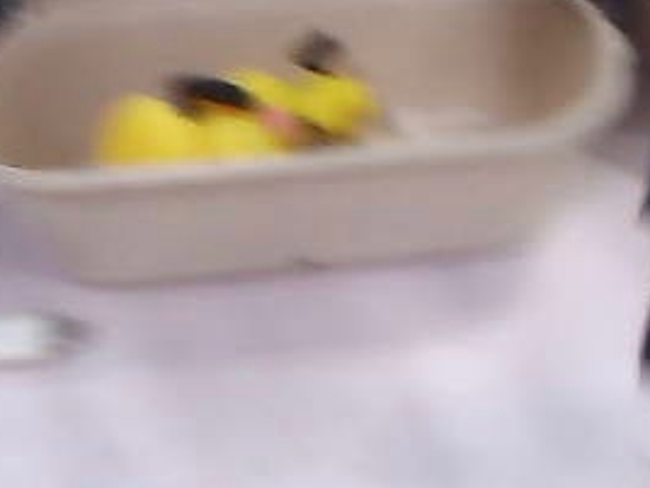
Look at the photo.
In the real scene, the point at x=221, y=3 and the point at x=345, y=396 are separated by 5.9 inches, point to point.
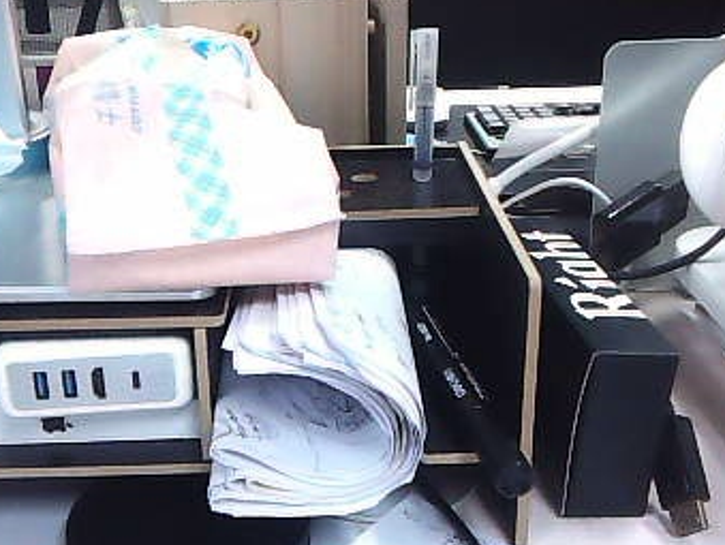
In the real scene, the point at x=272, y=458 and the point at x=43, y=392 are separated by 3.8 inches, point to point.
